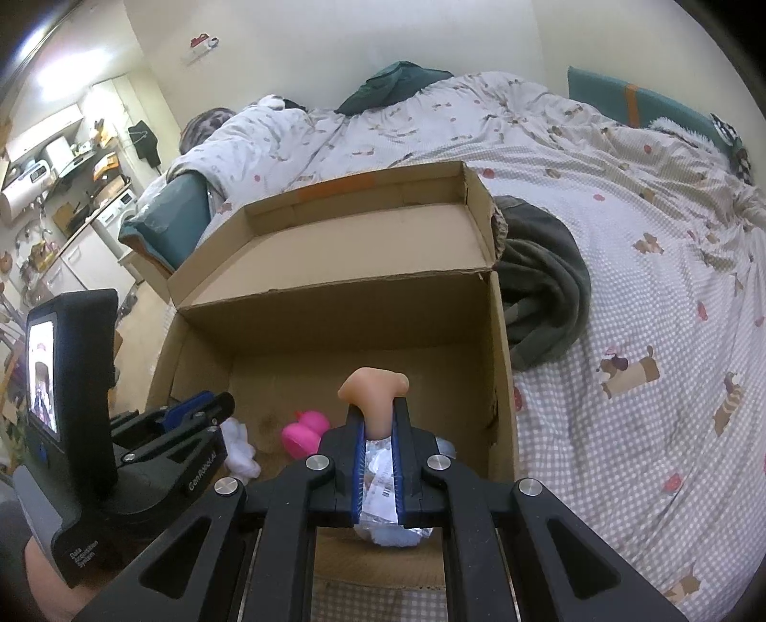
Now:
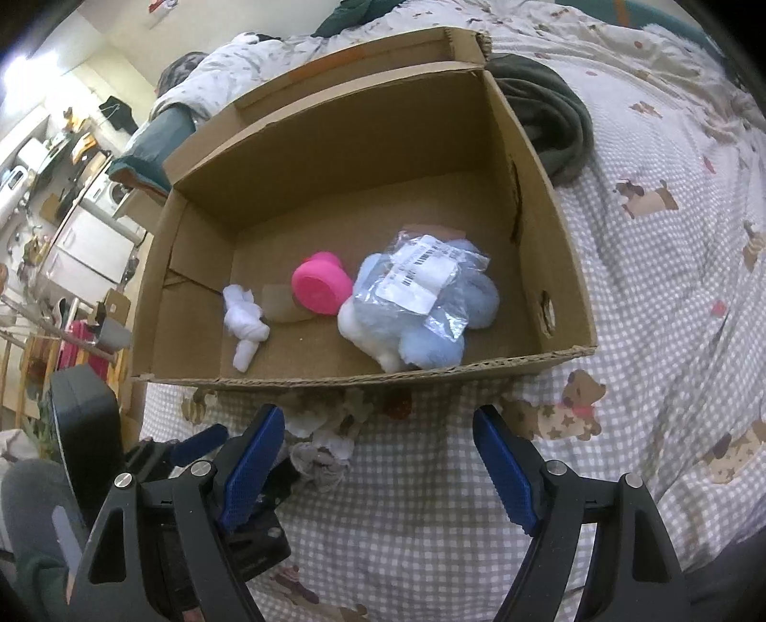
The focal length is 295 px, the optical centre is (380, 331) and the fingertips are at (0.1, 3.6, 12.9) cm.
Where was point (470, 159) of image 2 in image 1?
[462, 335]
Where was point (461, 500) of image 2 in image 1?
out of view
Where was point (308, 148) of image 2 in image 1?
[308, 315]
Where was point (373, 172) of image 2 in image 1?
[367, 339]
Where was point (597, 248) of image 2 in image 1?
[569, 427]
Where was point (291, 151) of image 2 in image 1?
[292, 314]
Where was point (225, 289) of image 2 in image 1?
[222, 423]
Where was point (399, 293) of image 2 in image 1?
[379, 507]
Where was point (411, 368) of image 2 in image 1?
[376, 549]
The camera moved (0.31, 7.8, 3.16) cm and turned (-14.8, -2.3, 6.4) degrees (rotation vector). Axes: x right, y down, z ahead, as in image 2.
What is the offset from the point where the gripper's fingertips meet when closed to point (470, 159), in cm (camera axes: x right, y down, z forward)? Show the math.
Match in image 1: (462, 335)
Lens distortion: too large to triangulate
Depth by eye ≈ 20.9 cm
Right of the camera ≈ 7.6 cm
Down from the camera ≈ -14.5 cm
From the fingertips = (right, down, depth) − fingertips = (7.6, -14.5, 20.9) − (0.1, 3.6, 12.9) = (7.5, -18.1, 8.0) cm
Between the fingers? no
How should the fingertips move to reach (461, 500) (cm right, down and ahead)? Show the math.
Match in image 1: out of view, so can't triangulate
Depth by eye ≈ 14.2 cm
Right of the camera ≈ 4.5 cm
Down from the camera ≈ 9.5 cm
From the fingertips = (right, down, depth) − fingertips = (4.5, 9.5, 14.2) − (0.1, 3.6, 12.9) = (4.4, 5.9, 1.3) cm
Between the fingers? no
